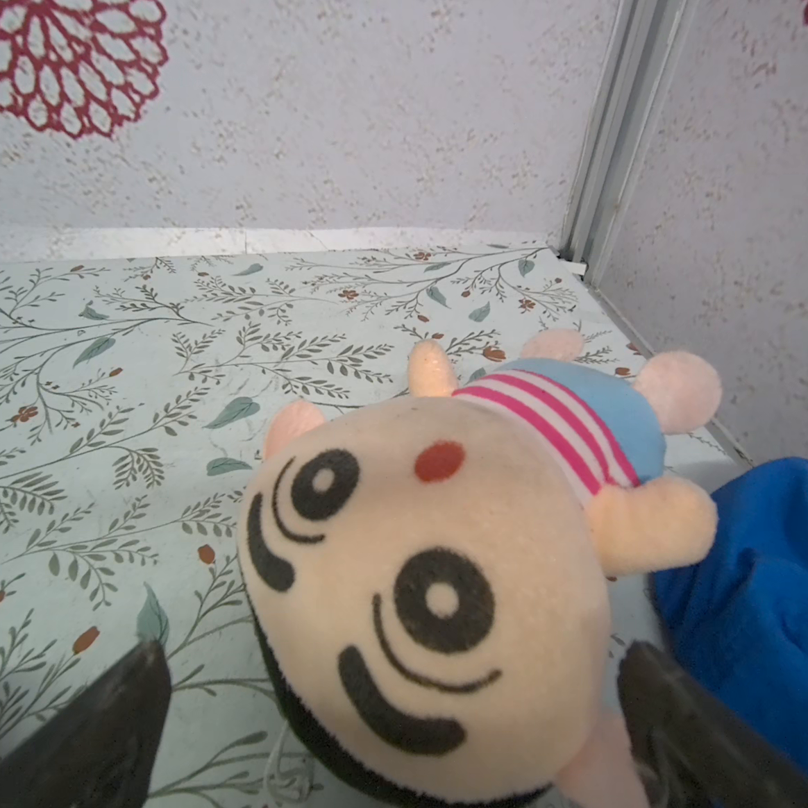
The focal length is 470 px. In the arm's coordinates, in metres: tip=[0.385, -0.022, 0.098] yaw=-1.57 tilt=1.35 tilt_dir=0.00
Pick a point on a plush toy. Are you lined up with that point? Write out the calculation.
Plush toy: pixel (384, 561)
Where the gripper would land if lowered vertically: (398, 693)
Offset right in the image ≈ -0.003 m
Offset up in the image ≈ 0.023 m
Image right, in the arm's axes = (cos(yaw), sin(yaw)) = (cos(-1.57), sin(-1.57)) = (0.001, -1.000)
Image up, in the arm's axes = (-sin(yaw), cos(yaw)) = (1.000, 0.001)
Move = offset right * image right + offset up * image up = -0.003 * (0.001, -1.000) + 0.023 * (1.000, 0.001) = (0.023, 0.003) m
New position = tip + move = (0.385, -0.022) + (0.023, 0.003) = (0.408, -0.019) m
Distance to move = sqrt(0.023^2 + 0.003^2) = 0.023 m
Lined up (within 0.02 m)? 0.023 >= 0.02, so no
